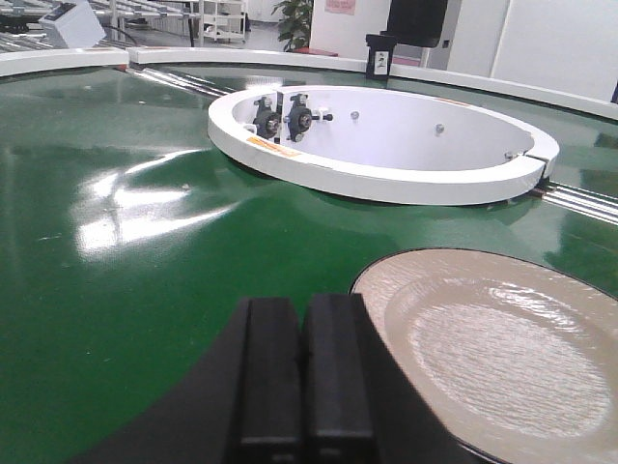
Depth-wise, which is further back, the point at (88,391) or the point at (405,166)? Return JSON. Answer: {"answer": "point at (405,166)"}
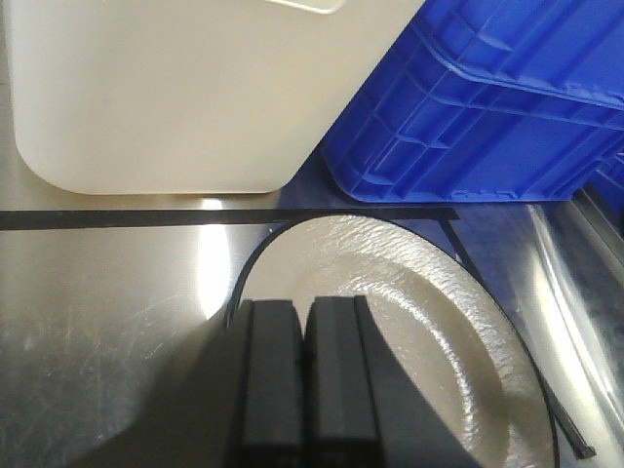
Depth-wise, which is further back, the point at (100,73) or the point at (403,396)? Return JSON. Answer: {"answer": "point at (100,73)"}
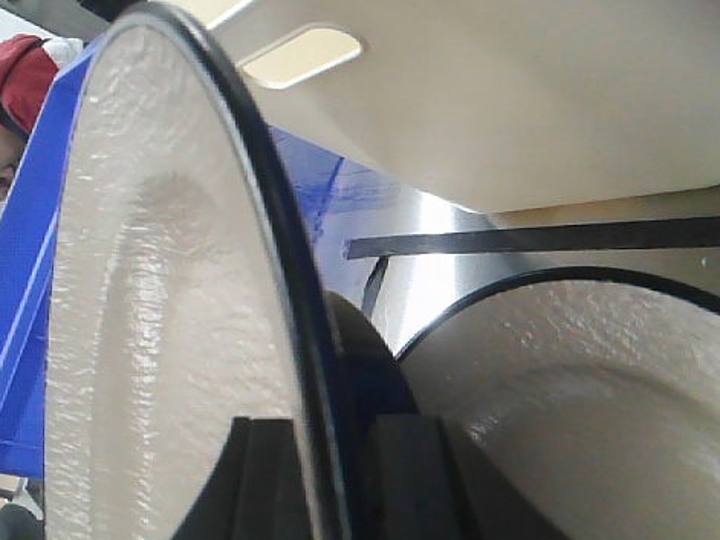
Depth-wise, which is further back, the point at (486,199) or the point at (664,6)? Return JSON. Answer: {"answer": "point at (486,199)"}
